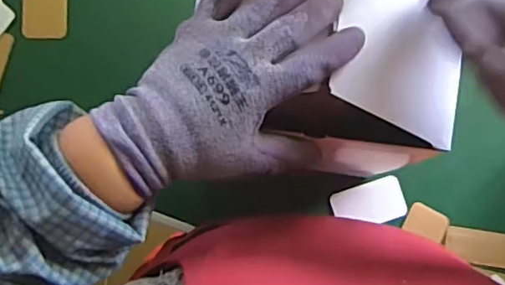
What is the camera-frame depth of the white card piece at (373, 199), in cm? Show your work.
Edges: (333, 215), (402, 190)
Actual span across the view: about 8.7 cm
Span in pixels = sqrt((402 - 333)^2 + (215 - 190)^2) = 73 px
Focal length: about 570 px
Depth = focal length * actual span / span in pixels = 570 * 8.7 / 73 = 67.9 cm
